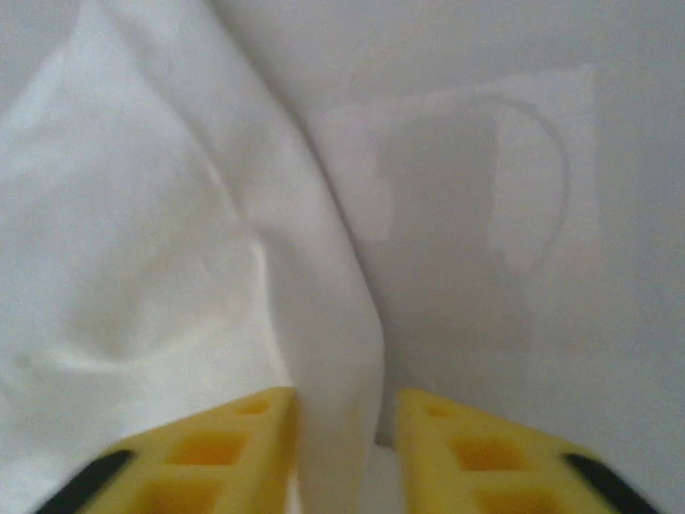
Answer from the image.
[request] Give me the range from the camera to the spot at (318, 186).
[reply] I'd say 0.104 m.
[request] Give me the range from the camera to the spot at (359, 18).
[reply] I'd say 0.095 m.
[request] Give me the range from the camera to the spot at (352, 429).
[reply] I'd say 0.111 m.
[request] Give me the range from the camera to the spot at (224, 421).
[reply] I'd say 0.074 m.
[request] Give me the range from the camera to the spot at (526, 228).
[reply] I'd say 0.097 m.
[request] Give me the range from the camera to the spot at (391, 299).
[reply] I'd say 0.107 m.
